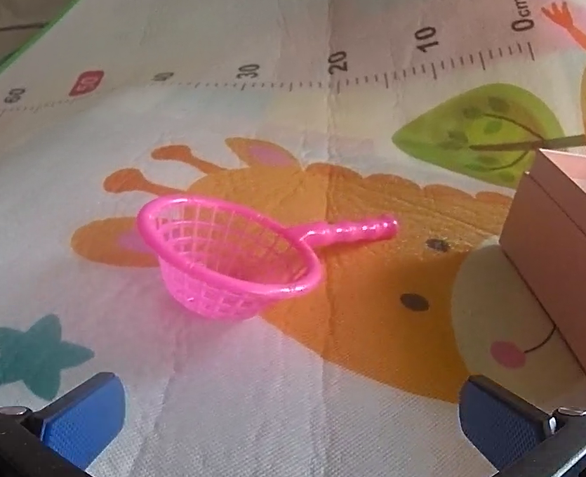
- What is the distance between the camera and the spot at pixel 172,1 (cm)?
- 64.0 centimeters
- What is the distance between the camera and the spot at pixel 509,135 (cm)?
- 44.8 centimeters
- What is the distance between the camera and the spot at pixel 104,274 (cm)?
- 23.8 centimeters
